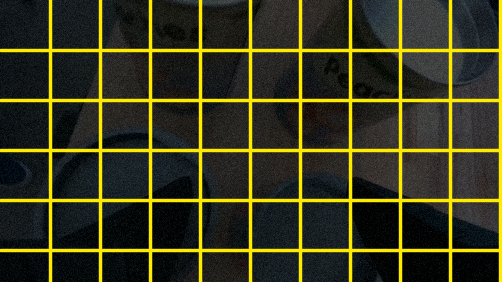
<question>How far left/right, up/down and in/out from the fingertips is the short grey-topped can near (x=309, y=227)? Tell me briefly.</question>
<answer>It's 0.015 m right, 0.017 m down and 0.006 m back.</answer>
